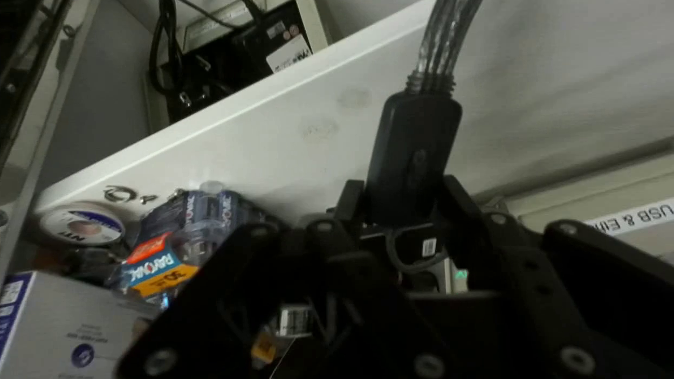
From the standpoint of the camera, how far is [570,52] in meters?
0.210

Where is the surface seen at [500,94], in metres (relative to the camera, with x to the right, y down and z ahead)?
(0.094, -0.055, 0.227)

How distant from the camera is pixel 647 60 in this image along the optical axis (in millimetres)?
221

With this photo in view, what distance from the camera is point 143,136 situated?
0.409 metres

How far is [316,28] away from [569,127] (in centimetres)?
23.5

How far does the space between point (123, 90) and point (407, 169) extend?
370 millimetres

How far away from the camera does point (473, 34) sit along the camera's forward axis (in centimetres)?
19.2

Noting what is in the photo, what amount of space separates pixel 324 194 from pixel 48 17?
0.268 meters

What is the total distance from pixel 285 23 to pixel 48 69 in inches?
7.98

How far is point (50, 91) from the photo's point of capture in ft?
0.990

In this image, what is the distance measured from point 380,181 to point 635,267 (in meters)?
0.084

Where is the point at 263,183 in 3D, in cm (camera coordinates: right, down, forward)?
(-5.0, -0.4, 26.9)

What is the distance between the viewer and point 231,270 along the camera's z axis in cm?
10.1

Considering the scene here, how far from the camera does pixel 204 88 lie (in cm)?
42.6

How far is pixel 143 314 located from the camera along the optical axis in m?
0.256

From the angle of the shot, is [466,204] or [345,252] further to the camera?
[466,204]

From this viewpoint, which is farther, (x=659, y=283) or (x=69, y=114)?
(x=69, y=114)

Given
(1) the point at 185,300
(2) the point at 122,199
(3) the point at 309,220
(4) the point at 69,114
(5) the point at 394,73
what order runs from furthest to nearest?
(4) the point at 69,114, (2) the point at 122,199, (5) the point at 394,73, (3) the point at 309,220, (1) the point at 185,300

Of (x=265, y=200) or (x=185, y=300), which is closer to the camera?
(x=185, y=300)

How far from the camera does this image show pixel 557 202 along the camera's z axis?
31.7cm

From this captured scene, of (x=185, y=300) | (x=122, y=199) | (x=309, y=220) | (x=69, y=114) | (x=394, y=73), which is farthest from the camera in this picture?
(x=69, y=114)

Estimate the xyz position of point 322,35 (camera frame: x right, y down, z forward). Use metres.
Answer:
(-0.013, -0.144, 0.369)
